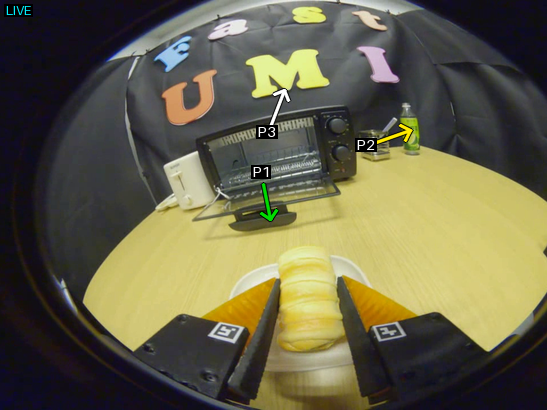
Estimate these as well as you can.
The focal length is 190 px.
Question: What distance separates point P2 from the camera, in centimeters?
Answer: 38.6

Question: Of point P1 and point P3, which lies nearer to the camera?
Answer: point P1

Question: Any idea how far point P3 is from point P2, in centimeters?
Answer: 50.5

